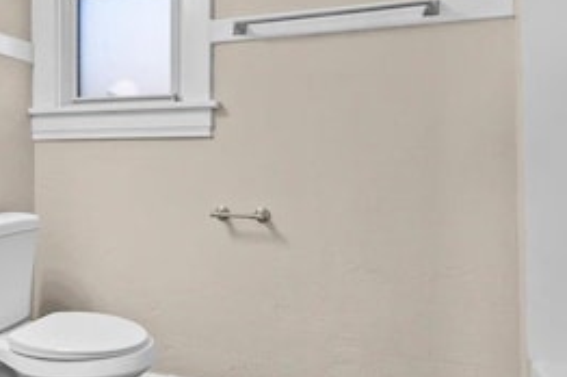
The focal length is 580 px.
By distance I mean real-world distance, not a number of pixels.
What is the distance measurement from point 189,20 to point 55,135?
2.37 ft

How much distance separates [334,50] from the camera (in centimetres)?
203

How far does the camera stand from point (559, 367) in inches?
69.1

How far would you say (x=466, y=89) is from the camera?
1.96 metres

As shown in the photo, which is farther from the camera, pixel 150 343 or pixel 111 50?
pixel 111 50

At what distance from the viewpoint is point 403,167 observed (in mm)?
2008

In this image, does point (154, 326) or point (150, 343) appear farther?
point (154, 326)

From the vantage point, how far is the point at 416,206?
6.59ft

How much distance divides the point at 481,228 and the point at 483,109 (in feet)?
1.24

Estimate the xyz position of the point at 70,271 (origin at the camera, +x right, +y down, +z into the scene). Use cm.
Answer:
(-88, 34, 229)

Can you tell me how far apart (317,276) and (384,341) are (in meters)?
0.30

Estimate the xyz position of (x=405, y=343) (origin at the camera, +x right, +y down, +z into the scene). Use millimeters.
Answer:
(383, 505, 2042)

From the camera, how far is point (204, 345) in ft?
7.22

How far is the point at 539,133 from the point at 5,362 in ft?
5.60

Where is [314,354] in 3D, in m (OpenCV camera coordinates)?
(0.09, 0.57, 2.11)

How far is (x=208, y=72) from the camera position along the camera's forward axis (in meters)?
2.12

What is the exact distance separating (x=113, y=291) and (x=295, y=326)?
2.38 feet

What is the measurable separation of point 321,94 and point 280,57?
0.20m

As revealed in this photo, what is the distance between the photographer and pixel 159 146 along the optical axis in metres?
2.20

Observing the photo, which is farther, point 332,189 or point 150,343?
point 332,189

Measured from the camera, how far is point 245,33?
2077 millimetres
